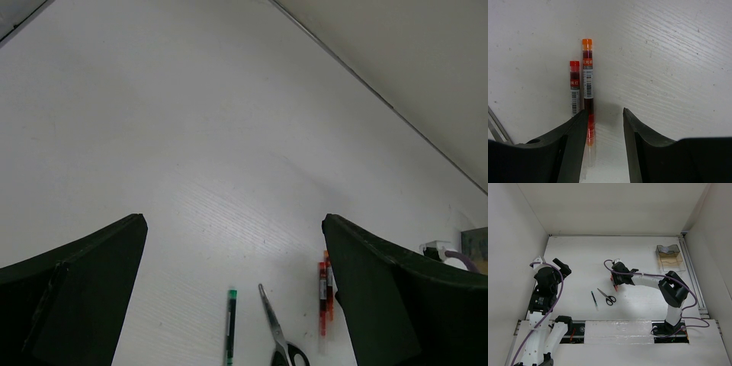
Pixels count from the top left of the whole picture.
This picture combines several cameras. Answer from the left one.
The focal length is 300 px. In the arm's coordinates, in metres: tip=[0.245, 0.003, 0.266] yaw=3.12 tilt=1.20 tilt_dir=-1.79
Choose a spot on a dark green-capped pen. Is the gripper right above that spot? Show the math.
Dark green-capped pen: at (229, 324)
Spot straight below the gripper: (151, 248)
Offset right in the picture ~ 0.108 m
Offset up in the picture ~ -0.098 m
Picture right, in the arm's axes = (cos(yaw), sin(yaw)) = (cos(3.12), sin(3.12)) = (-1.000, 0.022)
Picture up, in the arm's axes = (-sin(yaw), cos(yaw)) = (-0.022, -1.000)
Move = offset right * picture right + offset up * picture up = 0.108 * (-1.000, 0.022) + (-0.098) * (-0.022, -1.000) = (-0.106, 0.100) m
New position = tip + move = (0.245, 0.003) + (-0.106, 0.100) = (0.139, 0.103) m
Distance to move = sqrt((-0.106)**2 + 0.100**2) = 0.146 m
Lined up (within 0.02 m)? 0.146 >= 0.02, so no
